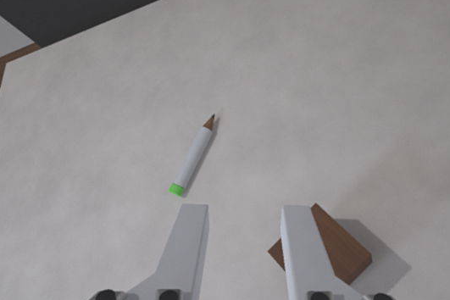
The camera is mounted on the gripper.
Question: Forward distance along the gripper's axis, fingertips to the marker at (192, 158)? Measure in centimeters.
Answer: 23.2 centimeters

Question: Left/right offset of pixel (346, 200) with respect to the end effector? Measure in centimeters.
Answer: right 9.2 centimeters

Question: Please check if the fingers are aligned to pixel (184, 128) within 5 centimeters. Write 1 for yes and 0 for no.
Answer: 0

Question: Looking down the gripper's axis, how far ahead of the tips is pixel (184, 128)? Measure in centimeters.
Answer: 28.1 centimeters

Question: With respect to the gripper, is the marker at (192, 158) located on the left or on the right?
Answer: left

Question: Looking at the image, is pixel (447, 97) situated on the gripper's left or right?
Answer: right

